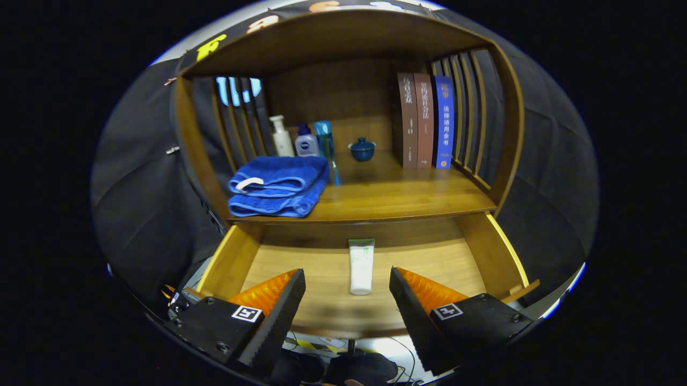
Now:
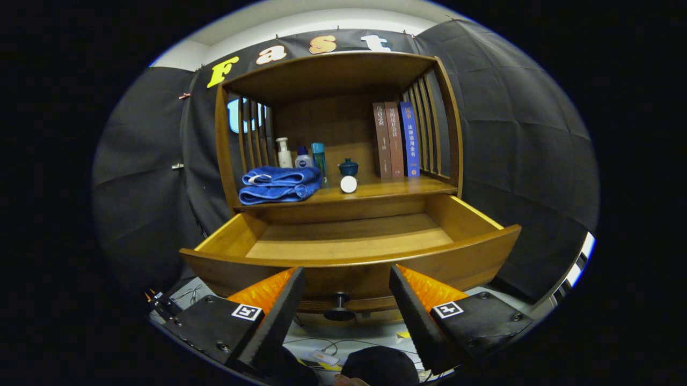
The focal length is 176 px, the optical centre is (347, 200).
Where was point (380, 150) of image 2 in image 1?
[404, 134]
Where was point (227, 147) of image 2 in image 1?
[200, 148]
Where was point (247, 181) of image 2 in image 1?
[234, 188]
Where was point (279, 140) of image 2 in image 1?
[273, 119]
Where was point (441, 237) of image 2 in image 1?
[463, 254]
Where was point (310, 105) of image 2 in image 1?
[312, 71]
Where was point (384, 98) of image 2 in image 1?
[409, 67]
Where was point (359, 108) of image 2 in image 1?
[376, 74]
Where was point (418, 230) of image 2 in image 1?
[440, 242]
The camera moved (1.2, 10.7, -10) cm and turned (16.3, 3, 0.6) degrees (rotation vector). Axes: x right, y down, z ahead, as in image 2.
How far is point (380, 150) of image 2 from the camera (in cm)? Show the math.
In image 1: (404, 134)
Lens distortion: too large to triangulate
Depth by eye ≈ 48.7 cm
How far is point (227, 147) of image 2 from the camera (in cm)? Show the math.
In image 1: (200, 148)
Lens distortion: too large to triangulate
Depth by eye ≈ 32.3 cm
